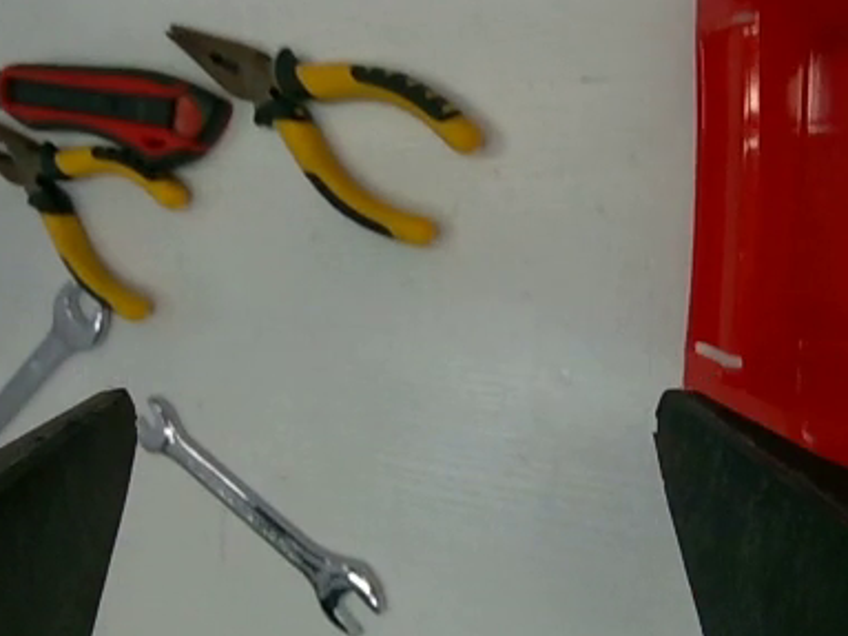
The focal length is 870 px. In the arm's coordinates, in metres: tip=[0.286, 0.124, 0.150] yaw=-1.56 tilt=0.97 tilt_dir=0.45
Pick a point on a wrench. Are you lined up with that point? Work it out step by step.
Wrench: pixel (335, 575)
Where the gripper would land, going straight down: (658, 346)
Error right in the picture ≈ -0.131 m
Error up in the picture ≈ -0.098 m
Picture right, in the arm's axes = (cos(yaw), sin(yaw)) = (cos(-1.56), sin(-1.56)) = (0.011, -1.000)
Picture up, in the arm's axes = (-sin(yaw), cos(yaw)) = (1.000, 0.011)
Move = error right × picture right + error up × picture up = -0.131 × (0.011, -1.000) + (-0.098) × (1.000, 0.011) = (-0.099, 0.130) m
Target = tip + move = (0.286, 0.124) + (-0.099, 0.130) = (0.187, 0.254) m
Length of the move = √((-0.099)² + 0.130²) = 0.163 m
Lined up (within 0.02 m)? 0.163 ≥ 0.02, so no
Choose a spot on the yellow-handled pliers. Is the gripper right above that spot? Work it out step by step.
Yellow-handled pliers: pixel (282, 83)
Where the gripper would land, going straight down: (658, 346)
Error right in the picture ≈ -0.141 m
Error up in the picture ≈ 0.101 m
Picture right, in the arm's axes = (cos(yaw), sin(yaw)) = (cos(-1.56), sin(-1.56)) = (0.011, -1.000)
Picture up, in the arm's axes = (-sin(yaw), cos(yaw)) = (1.000, 0.011)
Move = error right × picture right + error up × picture up = -0.141 × (0.011, -1.000) + 0.101 × (1.000, 0.011) = (0.099, 0.142) m
Target = tip + move = (0.286, 0.124) + (0.099, 0.142) = (0.385, 0.266) m
Length of the move = √(0.099² + 0.142²) = 0.173 m
Lined up (within 0.02 m)? 0.173 ≥ 0.02, so no
